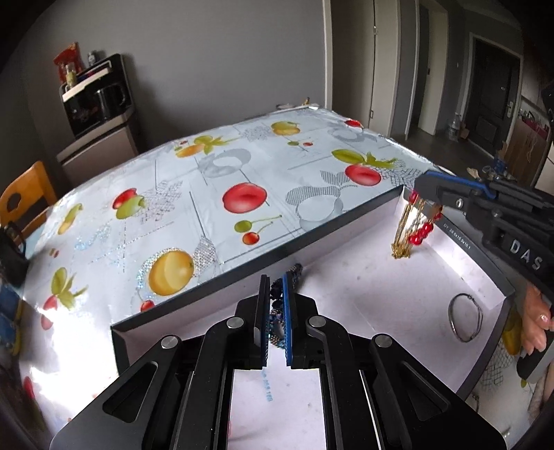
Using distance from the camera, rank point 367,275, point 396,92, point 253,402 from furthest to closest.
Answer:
point 396,92 → point 367,275 → point 253,402

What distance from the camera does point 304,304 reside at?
0.296 ft

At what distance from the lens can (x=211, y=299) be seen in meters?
0.142

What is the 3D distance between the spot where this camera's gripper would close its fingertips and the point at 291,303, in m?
0.043

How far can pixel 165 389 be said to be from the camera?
4.1cm

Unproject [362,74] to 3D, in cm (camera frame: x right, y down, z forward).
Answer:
(88.1, -160.0, 165.1)

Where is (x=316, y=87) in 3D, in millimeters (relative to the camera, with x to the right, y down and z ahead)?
(278, -1008, 1258)

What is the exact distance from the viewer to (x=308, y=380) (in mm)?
116

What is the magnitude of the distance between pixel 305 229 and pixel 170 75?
3.922 ft

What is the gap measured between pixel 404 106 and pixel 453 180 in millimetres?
2405

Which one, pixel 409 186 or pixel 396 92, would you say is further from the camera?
pixel 396 92

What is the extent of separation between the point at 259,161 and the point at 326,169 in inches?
3.99

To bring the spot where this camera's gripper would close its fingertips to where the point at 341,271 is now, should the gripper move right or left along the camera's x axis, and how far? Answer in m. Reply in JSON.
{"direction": "right", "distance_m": 0.054}

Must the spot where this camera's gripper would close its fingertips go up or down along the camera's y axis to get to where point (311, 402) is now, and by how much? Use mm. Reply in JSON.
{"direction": "down", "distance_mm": 79}

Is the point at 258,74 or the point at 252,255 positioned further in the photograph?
the point at 258,74

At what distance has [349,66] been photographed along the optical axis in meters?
1.559

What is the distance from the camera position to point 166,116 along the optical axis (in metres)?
0.968

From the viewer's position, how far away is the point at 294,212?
23.1 centimetres

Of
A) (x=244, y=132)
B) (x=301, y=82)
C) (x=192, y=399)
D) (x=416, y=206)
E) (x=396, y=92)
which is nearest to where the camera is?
(x=192, y=399)

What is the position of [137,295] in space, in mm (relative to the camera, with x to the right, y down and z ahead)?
(-137, 65, 169)

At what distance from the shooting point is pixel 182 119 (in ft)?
3.374

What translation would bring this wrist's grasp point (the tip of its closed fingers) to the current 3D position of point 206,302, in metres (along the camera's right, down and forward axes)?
(-0.051, 0.018, 0.010)

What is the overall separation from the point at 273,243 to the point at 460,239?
0.184m

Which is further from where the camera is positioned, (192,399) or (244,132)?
(244,132)

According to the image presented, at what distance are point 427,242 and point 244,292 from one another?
18.7 centimetres

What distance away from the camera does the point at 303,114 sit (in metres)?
0.463

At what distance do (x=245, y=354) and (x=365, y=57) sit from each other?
2.458 meters
